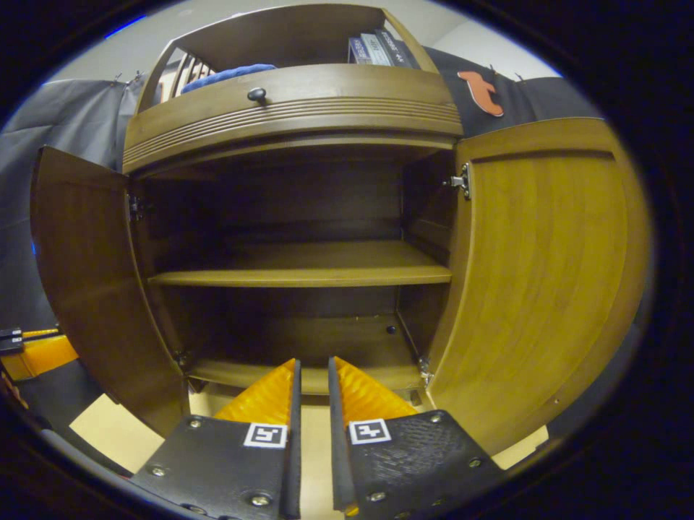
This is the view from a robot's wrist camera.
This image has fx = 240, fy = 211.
| camera depth of the small dark knob near x=256, y=94 | 0.22 m |
| the horizontal wooden shelf near x=301, y=272 z-depth | 0.36 m |
| camera-to-surface at x=437, y=402 distance | 0.32 m |
